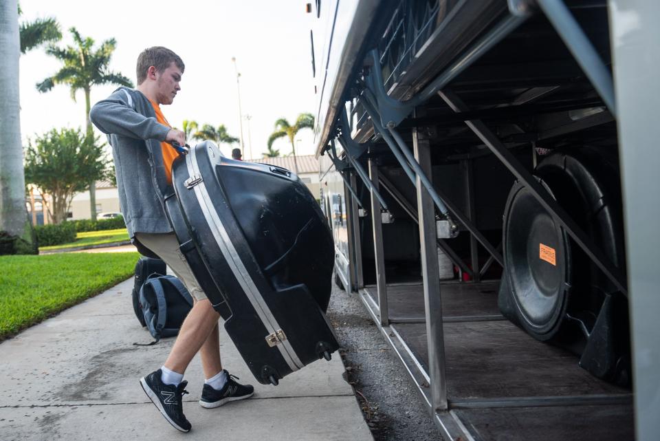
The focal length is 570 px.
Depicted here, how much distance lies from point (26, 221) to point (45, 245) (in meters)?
8.04

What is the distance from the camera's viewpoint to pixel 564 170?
3.31 meters

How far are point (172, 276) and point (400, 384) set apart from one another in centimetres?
231

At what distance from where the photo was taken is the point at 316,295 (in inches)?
107

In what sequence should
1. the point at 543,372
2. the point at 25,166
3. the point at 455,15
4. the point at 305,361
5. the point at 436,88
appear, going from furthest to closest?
the point at 25,166 > the point at 543,372 > the point at 305,361 > the point at 436,88 > the point at 455,15

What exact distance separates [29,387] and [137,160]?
1825 millimetres

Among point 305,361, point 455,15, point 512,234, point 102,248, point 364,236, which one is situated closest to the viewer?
point 455,15

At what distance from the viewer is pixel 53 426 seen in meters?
3.04

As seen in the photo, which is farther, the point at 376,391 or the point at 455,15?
the point at 376,391

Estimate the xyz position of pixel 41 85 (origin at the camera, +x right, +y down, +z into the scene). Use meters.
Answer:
(-16.53, -7.72, 32.44)

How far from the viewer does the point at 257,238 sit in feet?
8.39

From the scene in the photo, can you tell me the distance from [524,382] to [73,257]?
11.0 metres

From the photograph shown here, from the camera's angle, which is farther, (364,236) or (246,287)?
(364,236)

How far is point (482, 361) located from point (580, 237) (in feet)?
3.67

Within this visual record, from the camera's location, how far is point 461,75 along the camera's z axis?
262 cm

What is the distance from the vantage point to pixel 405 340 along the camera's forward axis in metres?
4.10

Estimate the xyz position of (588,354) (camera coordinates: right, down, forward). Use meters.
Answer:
(1.40, 0.73, 3.08)

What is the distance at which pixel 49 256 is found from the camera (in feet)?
39.8

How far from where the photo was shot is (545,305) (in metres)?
3.59

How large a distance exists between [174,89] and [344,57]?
126 centimetres

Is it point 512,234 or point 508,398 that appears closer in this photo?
point 508,398

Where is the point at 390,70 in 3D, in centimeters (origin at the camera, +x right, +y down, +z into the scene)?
(29, -73, 274)

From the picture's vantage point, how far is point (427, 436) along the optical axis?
2.99m
